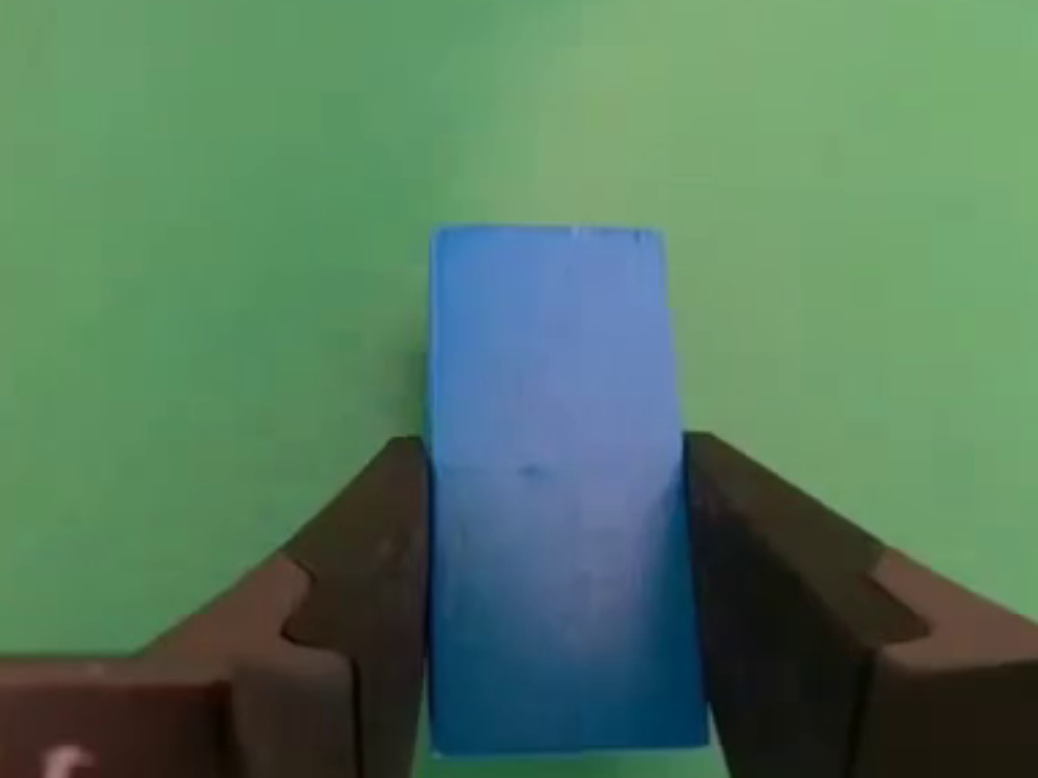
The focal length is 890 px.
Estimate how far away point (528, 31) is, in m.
0.156
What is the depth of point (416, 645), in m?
0.087
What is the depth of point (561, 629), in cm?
9.0
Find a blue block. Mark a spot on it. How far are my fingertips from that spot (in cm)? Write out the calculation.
Where the fingertips would meet: pixel (540, 476), depth ≈ 10.9 cm
Blue block: pixel (564, 661), depth ≈ 8.9 cm
Ahead = object depth - fingertip depth = 8.9 - 10.9 = -2.0 cm
Right of the fingertips ≈ 0.0 cm
Down from the fingertips ≈ 1.5 cm
Straight-line distance = sqrt(ahead^2 + right^2 + down^2) = sqrt((-2.0)^2 + 0.0^2 + 1.5^2) = 2.5 cm
